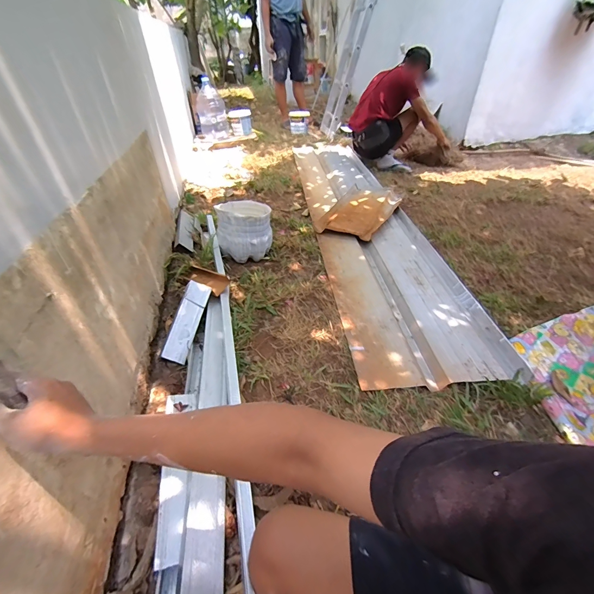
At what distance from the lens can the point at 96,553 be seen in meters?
0.526

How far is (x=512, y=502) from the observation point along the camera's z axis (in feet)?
0.537

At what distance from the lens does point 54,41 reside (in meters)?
0.627

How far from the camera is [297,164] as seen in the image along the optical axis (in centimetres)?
238.8

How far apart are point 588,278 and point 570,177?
4.272 feet

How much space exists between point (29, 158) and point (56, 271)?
18.0cm

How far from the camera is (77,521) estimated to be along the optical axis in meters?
0.489

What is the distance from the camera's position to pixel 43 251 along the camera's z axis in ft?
1.633

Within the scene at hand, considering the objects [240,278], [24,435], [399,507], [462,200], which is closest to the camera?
[399,507]

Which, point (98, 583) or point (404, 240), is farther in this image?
point (404, 240)

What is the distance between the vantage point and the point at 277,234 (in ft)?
5.355

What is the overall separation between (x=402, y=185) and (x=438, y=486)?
2148 millimetres

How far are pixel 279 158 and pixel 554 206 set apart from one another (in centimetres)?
184.3

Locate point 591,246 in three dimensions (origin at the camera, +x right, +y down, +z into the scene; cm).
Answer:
(137.2, -23.4, 147.5)

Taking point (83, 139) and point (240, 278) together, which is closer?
point (83, 139)

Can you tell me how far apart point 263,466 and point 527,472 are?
207 millimetres

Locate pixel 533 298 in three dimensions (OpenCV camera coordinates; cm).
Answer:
(87.4, 0.5, 117.0)

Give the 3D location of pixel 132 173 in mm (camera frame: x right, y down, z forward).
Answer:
(-512, -384, 983)

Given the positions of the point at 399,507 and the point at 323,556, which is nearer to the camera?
the point at 399,507

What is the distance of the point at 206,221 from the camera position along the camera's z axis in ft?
5.575

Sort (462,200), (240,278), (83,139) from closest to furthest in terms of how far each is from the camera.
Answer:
(83,139)
(240,278)
(462,200)

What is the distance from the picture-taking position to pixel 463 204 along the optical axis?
1.815 m

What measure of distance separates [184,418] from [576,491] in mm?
300
